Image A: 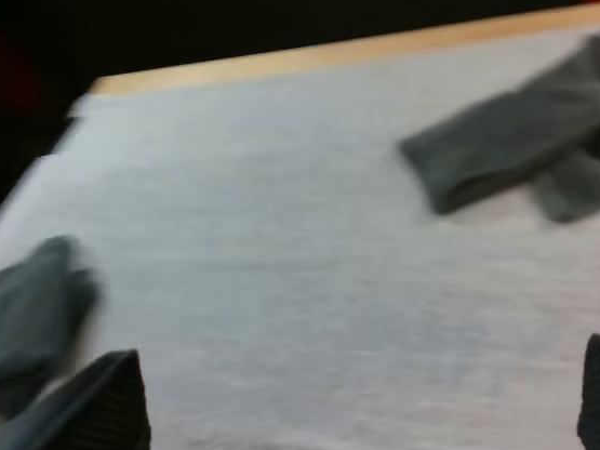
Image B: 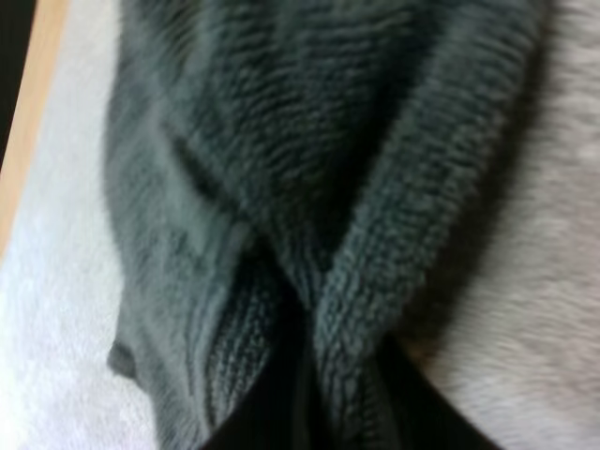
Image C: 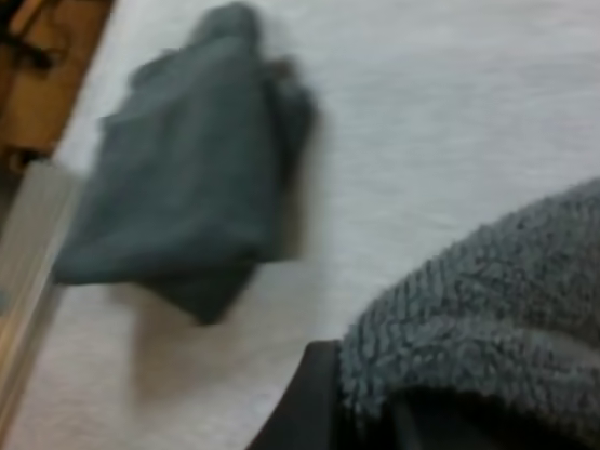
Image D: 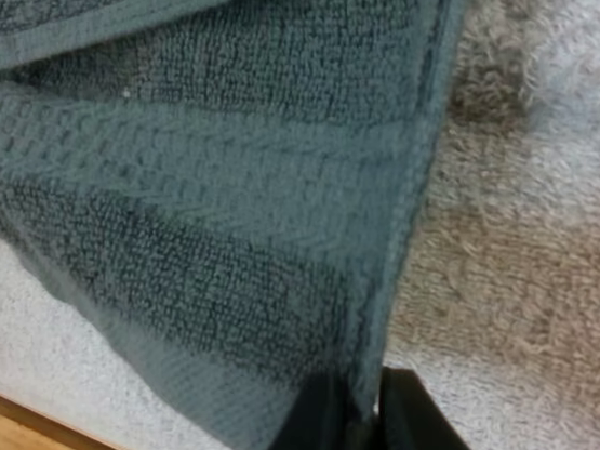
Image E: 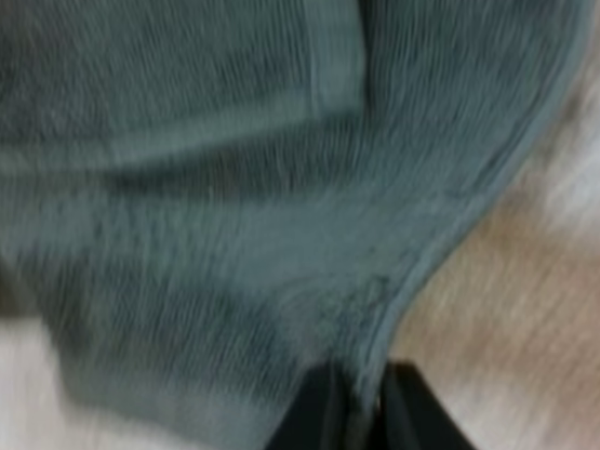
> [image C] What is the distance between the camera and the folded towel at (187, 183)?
About 33.3 centimeters.
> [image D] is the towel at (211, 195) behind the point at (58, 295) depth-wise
No.
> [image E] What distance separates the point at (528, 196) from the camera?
About 14.2 centimeters.
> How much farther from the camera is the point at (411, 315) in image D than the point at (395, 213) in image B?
4.0 centimeters.
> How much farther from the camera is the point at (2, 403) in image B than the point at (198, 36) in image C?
5.9 centimeters.
